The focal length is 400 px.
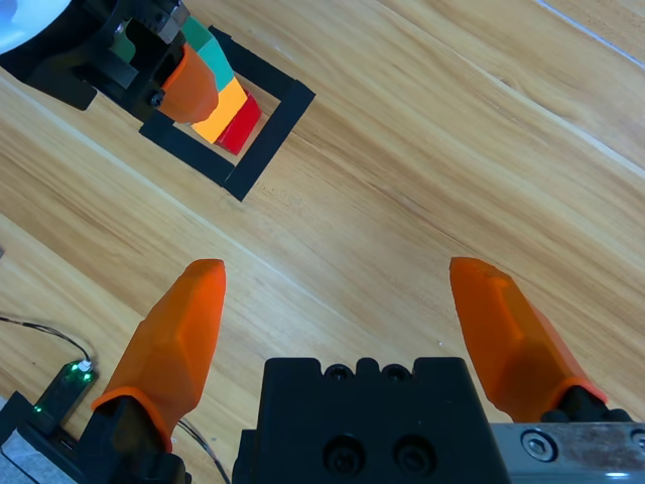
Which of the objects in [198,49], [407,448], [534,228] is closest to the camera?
[407,448]

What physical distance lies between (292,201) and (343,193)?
3.9cm

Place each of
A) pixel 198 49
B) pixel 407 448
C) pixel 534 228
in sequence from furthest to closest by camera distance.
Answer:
pixel 534 228
pixel 198 49
pixel 407 448

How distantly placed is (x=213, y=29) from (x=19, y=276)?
252 millimetres

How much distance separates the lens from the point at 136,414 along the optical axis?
0.087 metres

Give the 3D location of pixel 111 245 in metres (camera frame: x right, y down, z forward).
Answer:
(-0.168, -0.004, 0.312)

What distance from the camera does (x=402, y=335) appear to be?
0.985ft

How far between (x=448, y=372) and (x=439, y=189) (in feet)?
0.783

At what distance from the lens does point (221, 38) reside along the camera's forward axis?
312 mm

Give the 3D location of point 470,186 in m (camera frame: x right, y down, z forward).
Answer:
(0.113, -0.049, 0.300)

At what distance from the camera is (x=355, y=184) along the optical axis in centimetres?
30.4

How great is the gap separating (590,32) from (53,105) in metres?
0.425

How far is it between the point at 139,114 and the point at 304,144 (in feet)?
0.574

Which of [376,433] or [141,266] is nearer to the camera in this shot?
[376,433]

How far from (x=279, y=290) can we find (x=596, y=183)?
0.253 m

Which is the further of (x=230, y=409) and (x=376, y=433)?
(x=230, y=409)

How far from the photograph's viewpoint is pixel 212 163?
31.0 cm

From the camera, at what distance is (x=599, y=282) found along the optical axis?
0.294 metres

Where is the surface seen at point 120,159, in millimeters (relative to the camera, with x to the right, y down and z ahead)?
(-161, -72, 313)

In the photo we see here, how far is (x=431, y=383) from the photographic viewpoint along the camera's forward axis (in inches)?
3.15

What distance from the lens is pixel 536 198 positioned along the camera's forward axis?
0.975 feet

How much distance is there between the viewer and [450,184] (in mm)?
301
